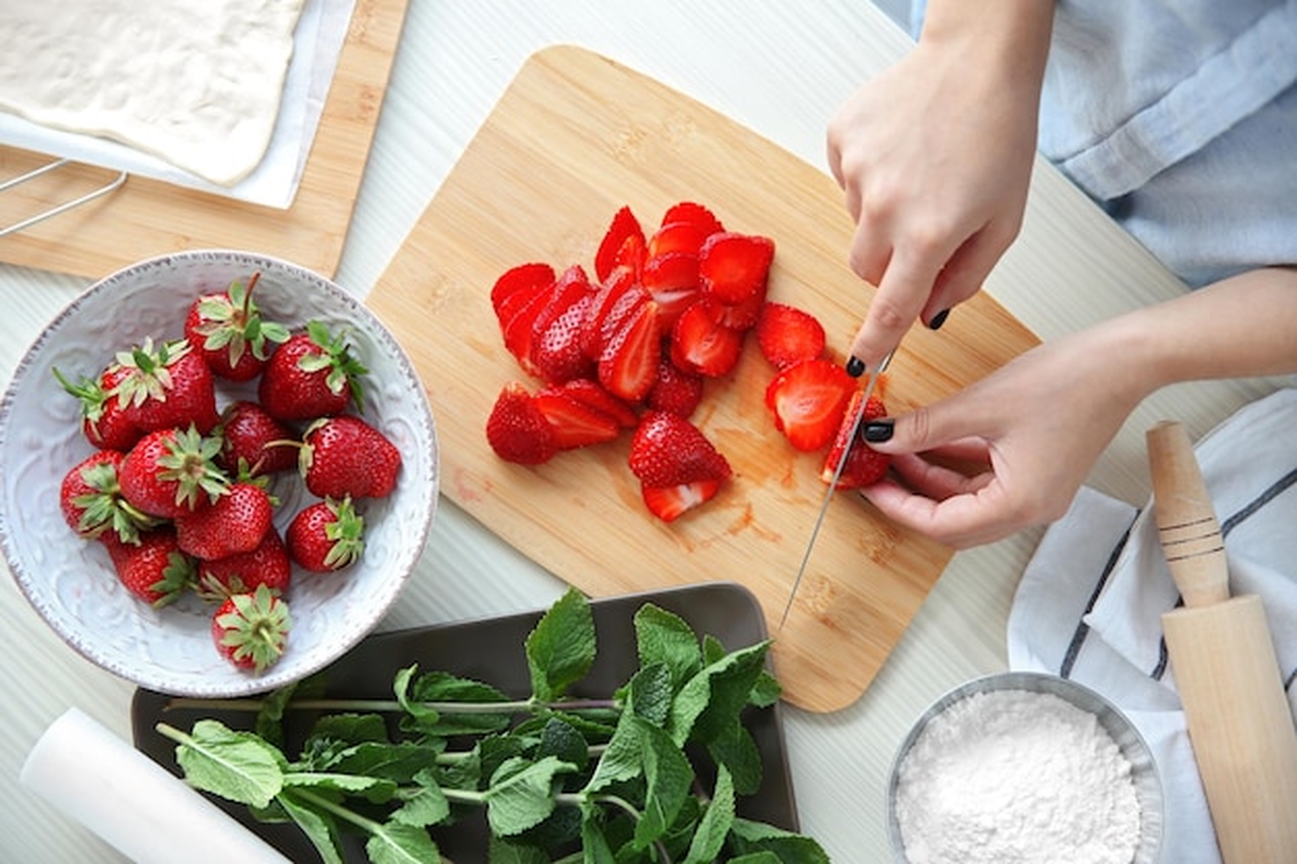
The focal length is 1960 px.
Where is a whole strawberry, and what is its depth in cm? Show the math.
Location: (311, 376)
Edges: (260, 400), (355, 357)
Apparent size = sqrt((355 - 260)^2 + (400 - 357)^2) = 104 px
True size: about 4.0 cm
Distance from the camera = focal length * true size / apparent size = 1960 * 4.0 / 104 = 75.4 cm
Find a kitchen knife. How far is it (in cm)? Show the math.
Location: (833, 485)
Edges: (780, 628), (887, 353)
Apparent size = sqrt((887 - 780)^2 + (628 - 353)^2) = 295 px
True size: about 11.6 cm
Distance from the camera = focal length * true size / apparent size = 1960 * 11.6 / 295 = 77.1 cm
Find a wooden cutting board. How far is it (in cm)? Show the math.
Location: (591, 494)
Edges: (492, 114), (883, 655)
Apparent size = sqrt((883 - 492)^2 + (655 - 114)^2) = 668 px
True size: about 27.7 cm
Distance from the camera = focal length * true size / apparent size = 1960 * 27.7 / 668 = 81.3 cm
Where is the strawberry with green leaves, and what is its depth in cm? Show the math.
Location: (173, 473)
Edges: (119, 481), (216, 467)
Apparent size = sqrt((216 - 119)^2 + (481 - 467)^2) = 98 px
True size: about 3.6 cm
Distance from the camera = focal length * true size / apparent size = 1960 * 3.6 / 98 = 72.0 cm
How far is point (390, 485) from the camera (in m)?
0.758
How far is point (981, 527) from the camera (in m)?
0.781
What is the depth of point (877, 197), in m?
0.719
